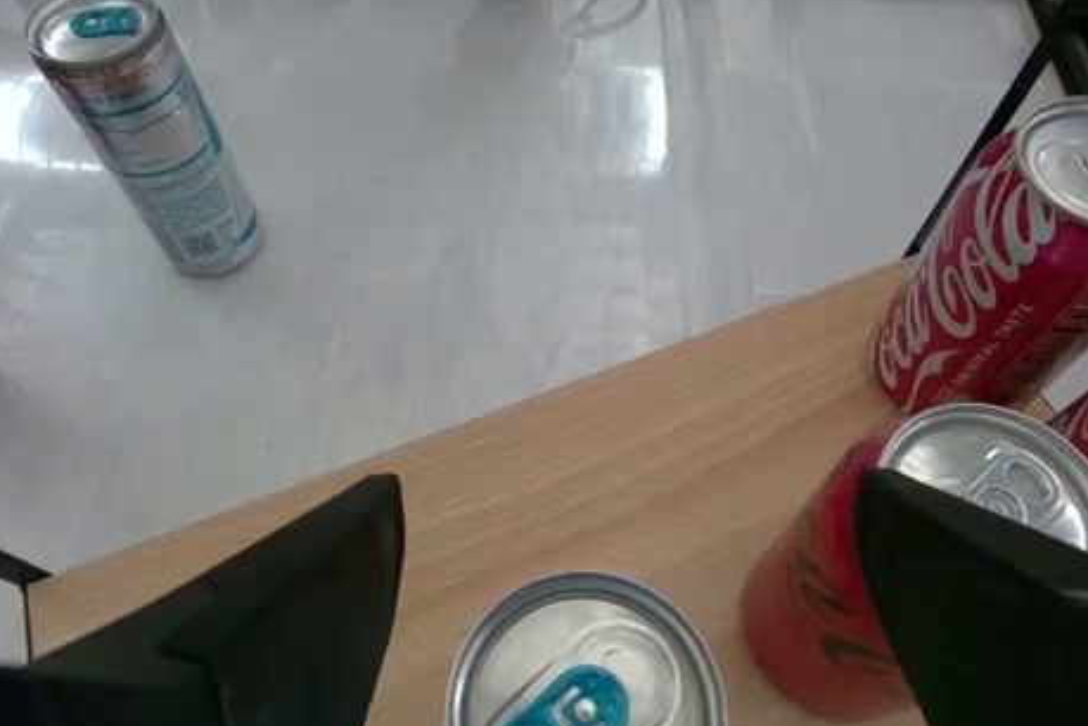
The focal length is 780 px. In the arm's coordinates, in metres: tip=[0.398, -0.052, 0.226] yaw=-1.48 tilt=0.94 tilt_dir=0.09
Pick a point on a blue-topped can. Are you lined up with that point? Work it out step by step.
Blue-topped can: pixel (589, 708)
Spot straight below the gripper: (609, 615)
Error right in the image ≈ -0.004 m
Error up in the image ≈ -0.016 m
Image right, in the arm's axes = (cos(yaw), sin(yaw)) = (cos(-1.48), sin(-1.48)) = (0.091, -0.996)
Image up, in the arm's axes = (-sin(yaw), cos(yaw)) = (0.996, 0.091)
Move = error right × image right + error up × image up = -0.004 × (0.091, -0.996) + (-0.016) × (0.996, 0.091) = (-0.016, 0.003) m
Target = tip + move = (0.398, -0.052) + (-0.016, 0.003) = (0.382, -0.049) m
Length of the move = √((-0.016)² + 0.003²) = 0.016 m
Lined up (within 0.02 m)? 0.016 < 0.02, so yes
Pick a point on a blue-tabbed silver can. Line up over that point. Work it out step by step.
Blue-tabbed silver can: pixel (103, 46)
Spot straight below the gripper: (609, 615)
Error right in the image ≈ -0.187 m
Error up in the image ≈ 0.231 m
Image right, in the arm's axes = (cos(yaw), sin(yaw)) = (cos(-1.48), sin(-1.48)) = (0.091, -0.996)
Image up, in the arm's axes = (-sin(yaw), cos(yaw)) = (0.996, 0.091)
Move = error right × image right + error up × image up = -0.187 × (0.091, -0.996) + 0.231 × (0.996, 0.091) = (0.213, 0.207) m
Target = tip + move = (0.398, -0.052) + (0.213, 0.207) = (0.611, 0.155) m
Length of the move = √(0.213² + 0.207²) = 0.297 m
Lined up before moving (within 0.02 m)? 0.297 ≥ 0.02, so no
